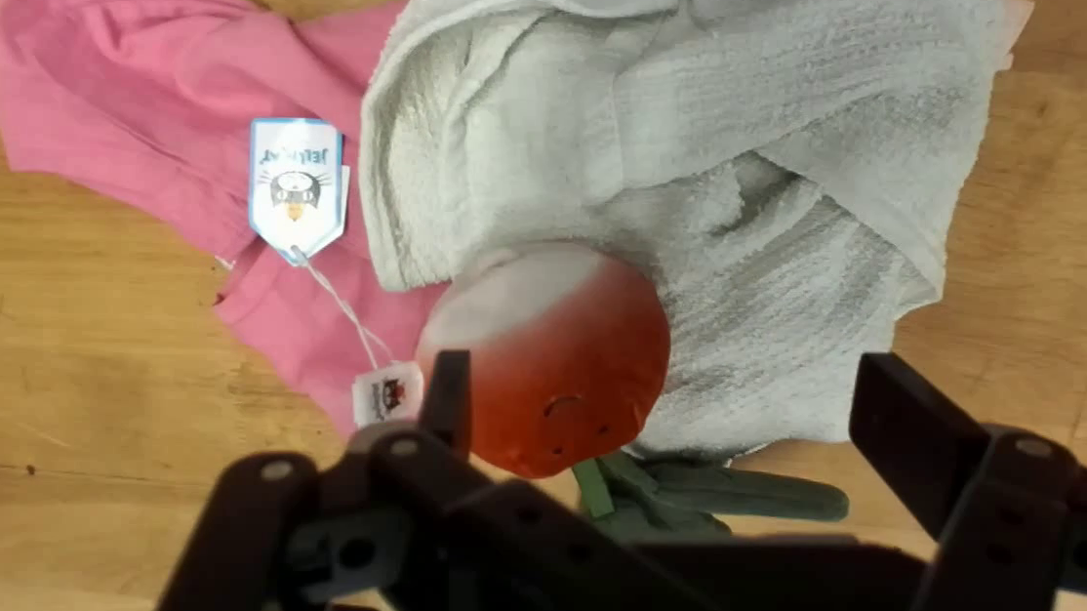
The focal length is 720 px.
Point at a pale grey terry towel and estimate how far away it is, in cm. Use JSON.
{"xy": [702, 129], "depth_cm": 21.7}
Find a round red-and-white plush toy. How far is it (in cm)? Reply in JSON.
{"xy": [551, 357], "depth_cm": 20.8}
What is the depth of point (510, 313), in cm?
21.2
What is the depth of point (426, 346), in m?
0.222
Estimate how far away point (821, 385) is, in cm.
26.6
